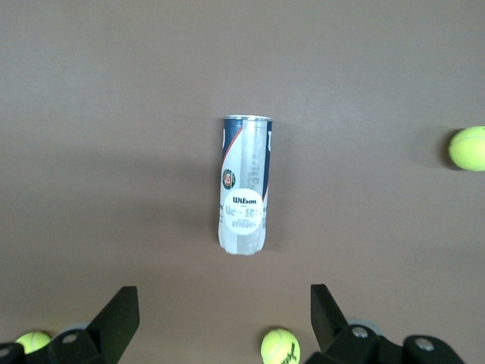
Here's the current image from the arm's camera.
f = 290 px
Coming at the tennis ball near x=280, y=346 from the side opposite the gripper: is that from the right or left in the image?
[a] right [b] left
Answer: [a]
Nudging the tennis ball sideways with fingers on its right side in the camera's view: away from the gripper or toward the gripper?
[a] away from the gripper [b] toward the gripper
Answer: [b]
